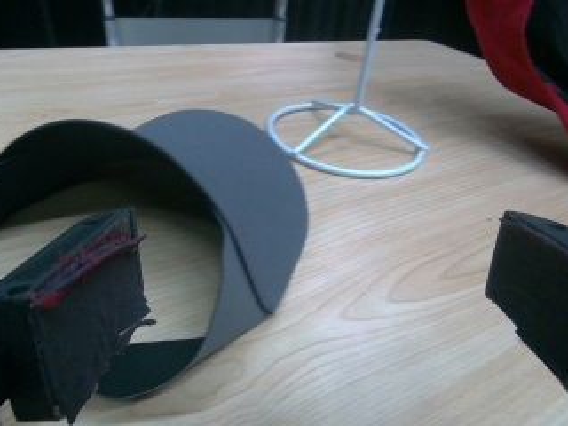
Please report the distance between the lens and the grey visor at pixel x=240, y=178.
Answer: 8.7 inches
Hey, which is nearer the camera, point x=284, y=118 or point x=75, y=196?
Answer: Point x=75, y=196
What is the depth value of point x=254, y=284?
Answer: 6.5 inches
